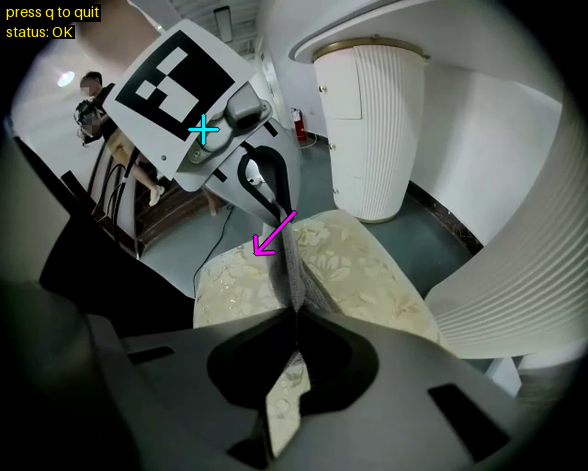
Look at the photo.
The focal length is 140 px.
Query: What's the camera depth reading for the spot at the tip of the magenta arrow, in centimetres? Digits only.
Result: 17.7
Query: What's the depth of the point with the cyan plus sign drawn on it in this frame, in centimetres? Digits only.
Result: 7.5
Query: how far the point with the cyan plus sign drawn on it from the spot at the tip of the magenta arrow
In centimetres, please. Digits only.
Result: 14.4
